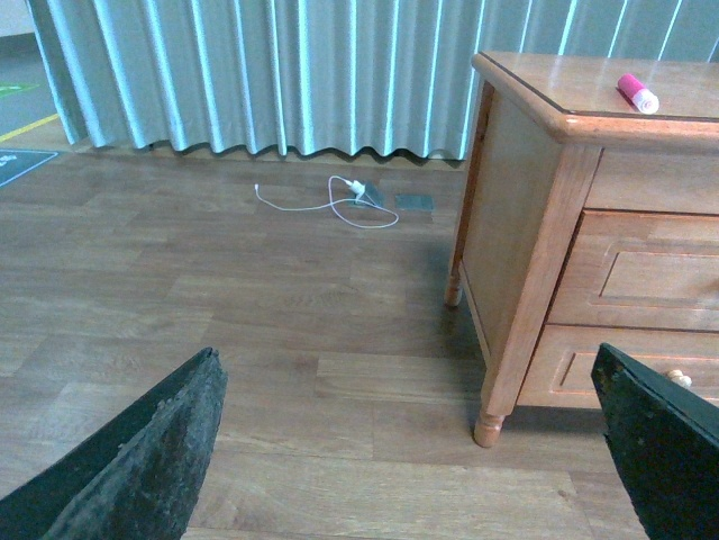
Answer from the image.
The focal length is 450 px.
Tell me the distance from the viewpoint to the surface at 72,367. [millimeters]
807 mm
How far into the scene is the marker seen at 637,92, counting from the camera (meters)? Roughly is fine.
0.42 m
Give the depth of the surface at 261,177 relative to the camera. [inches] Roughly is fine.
60 in
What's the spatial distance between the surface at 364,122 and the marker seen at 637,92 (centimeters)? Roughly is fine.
131 cm
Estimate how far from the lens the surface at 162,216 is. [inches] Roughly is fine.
50 in
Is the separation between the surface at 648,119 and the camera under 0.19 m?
nope
